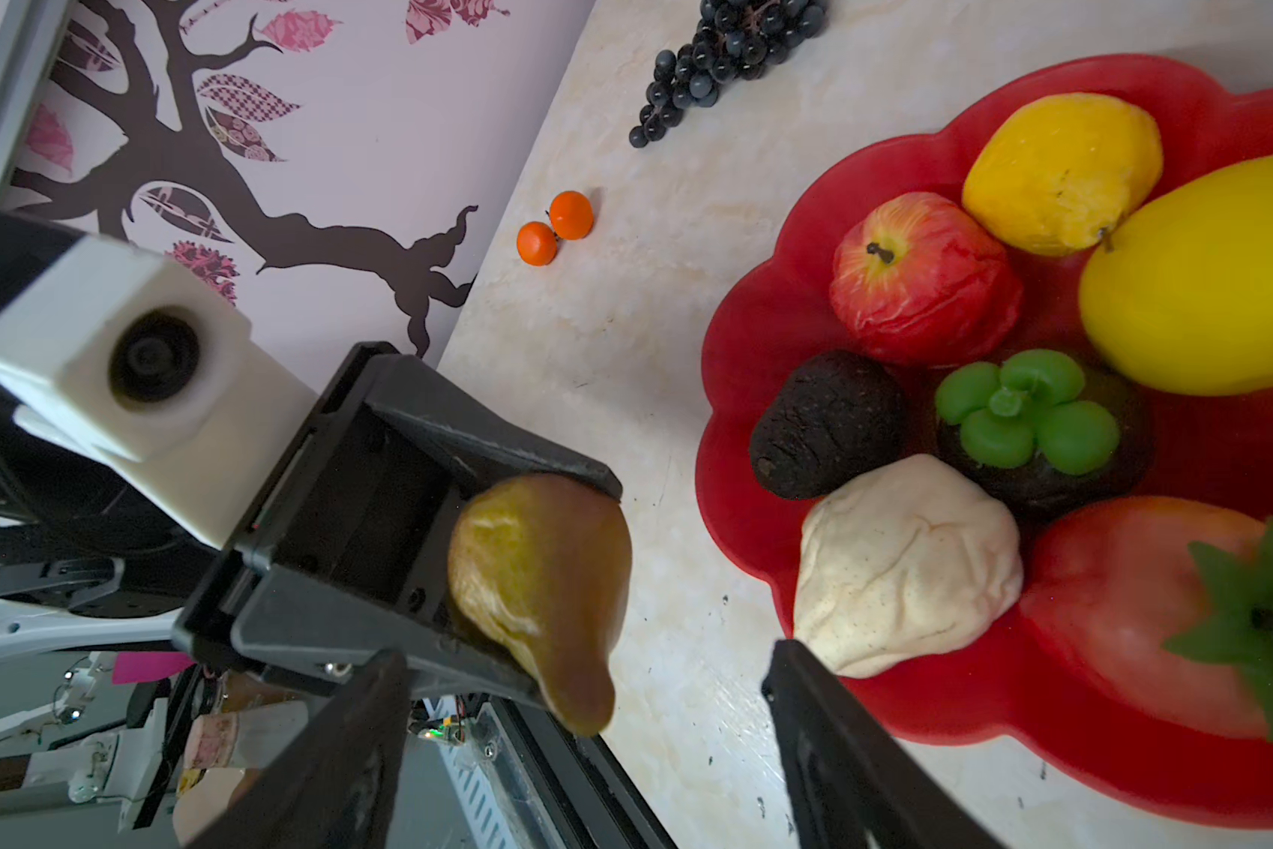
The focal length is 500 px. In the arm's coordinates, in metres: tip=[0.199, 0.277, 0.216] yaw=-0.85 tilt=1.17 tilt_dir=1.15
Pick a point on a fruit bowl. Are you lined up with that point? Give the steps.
Fruit bowl: at (948, 691)
Spot straight below the gripper: (888, 693)
Gap right in the image: about 0.019 m
Gap up in the image: about 0.001 m
Image right, in the arm's axes = (cos(yaw), sin(yaw)) = (cos(-0.85), sin(-0.85)) = (0.660, -0.751)
Image up, in the arm's axes = (-sin(yaw), cos(yaw)) = (0.751, 0.660)
Move = gap right * image right + gap up * image up = 0.019 * (0.660, -0.751) + 0.001 * (0.751, 0.660) = (0.013, -0.014) m
Target = tip + move = (0.199, 0.277) + (0.013, -0.014) = (0.212, 0.263) m
Length of the move = sqrt(0.013^2 + (-0.014)^2) = 0.019 m
Lined up (within 0.02 m)? 0.019 < 0.02, so yes
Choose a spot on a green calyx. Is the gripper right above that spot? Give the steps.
Green calyx: at (1013, 406)
Spot straight below the gripper: (888, 693)
Gap right in the image: about 0.071 m
Gap up in the image: about 0.076 m
Image right, in the arm's axes = (cos(yaw), sin(yaw)) = (cos(-0.85), sin(-0.85)) = (0.660, -0.751)
Image up, in the arm's axes = (-sin(yaw), cos(yaw)) = (0.751, 0.660)
Move = gap right * image right + gap up * image up = 0.071 * (0.660, -0.751) + 0.076 * (0.751, 0.660) = (0.104, -0.003) m
Target = tip + move = (0.199, 0.277) + (0.104, -0.003) = (0.303, 0.274) m
Length of the move = sqrt(0.104^2 + (-0.003)^2) = 0.104 m
Lined up (within 0.02 m)? 0.104 >= 0.02, so no
